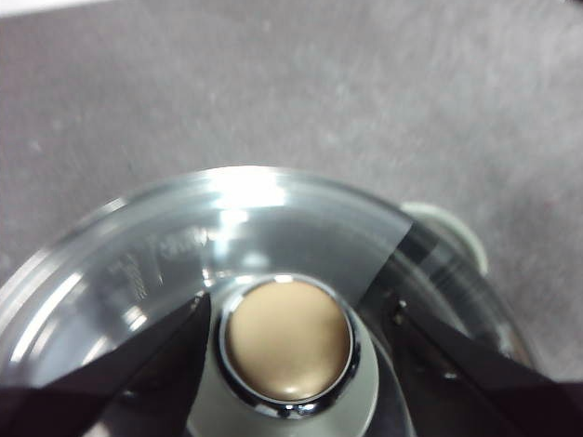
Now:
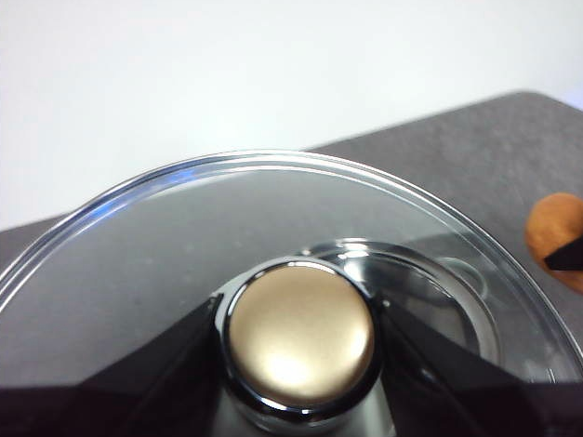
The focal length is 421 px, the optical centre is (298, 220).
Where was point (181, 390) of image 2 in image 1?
on the gripper
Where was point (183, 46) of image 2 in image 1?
out of view
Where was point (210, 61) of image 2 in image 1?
out of view
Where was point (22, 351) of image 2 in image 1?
out of view
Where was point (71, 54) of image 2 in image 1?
out of view
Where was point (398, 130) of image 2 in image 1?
out of view
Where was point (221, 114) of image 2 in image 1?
out of view
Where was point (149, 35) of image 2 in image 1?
out of view
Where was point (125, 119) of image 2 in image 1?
out of view
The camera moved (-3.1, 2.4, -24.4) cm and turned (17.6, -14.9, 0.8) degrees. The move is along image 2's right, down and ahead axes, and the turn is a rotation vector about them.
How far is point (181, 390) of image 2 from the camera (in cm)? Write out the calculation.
Same point in image 1: it moves with the camera, so can't triangulate
Depth ≈ 9.0 cm
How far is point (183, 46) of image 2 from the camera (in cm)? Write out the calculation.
Same point in image 1: out of view, so can't triangulate
Depth ≈ 68.6 cm
